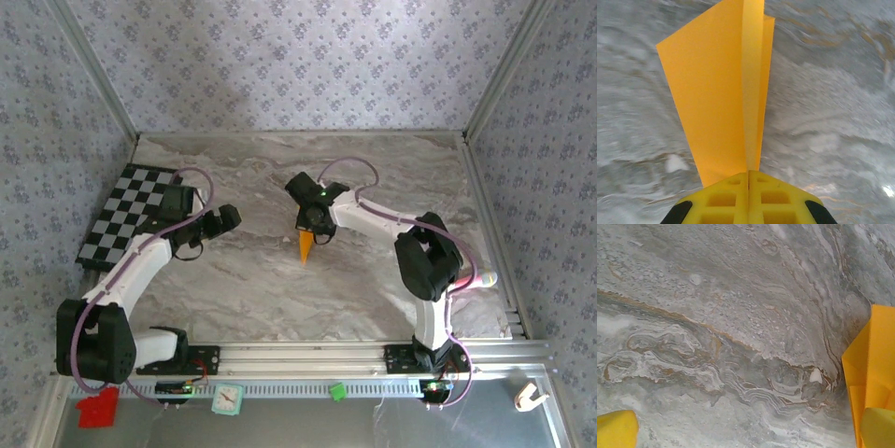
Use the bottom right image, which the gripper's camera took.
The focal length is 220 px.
The forward offset of the plane at [889, 354] from the gripper's fingertips along the approach axis is 6.4 in.
The left-right offset of the plane at [889, 354] with respect to the end effector is 6.7 in to the right.
